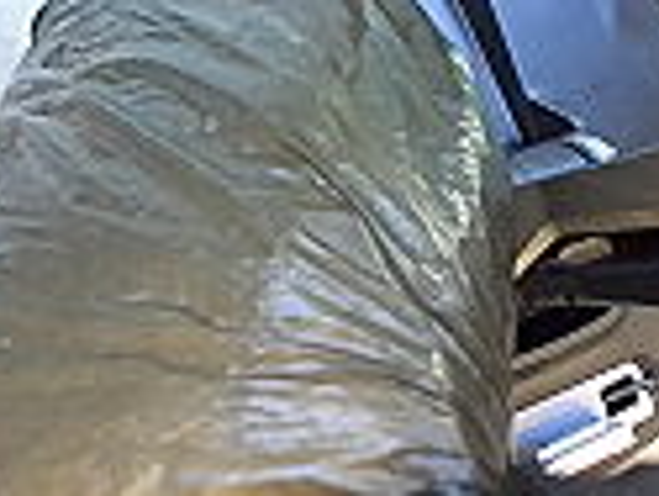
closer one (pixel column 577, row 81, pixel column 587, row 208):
pixel column 587, row 208
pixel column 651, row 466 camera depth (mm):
83
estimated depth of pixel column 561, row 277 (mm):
267
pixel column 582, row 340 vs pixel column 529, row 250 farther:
pixel column 582, row 340
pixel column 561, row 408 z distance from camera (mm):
440
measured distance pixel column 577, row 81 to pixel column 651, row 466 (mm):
513
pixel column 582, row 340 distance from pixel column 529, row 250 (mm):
223
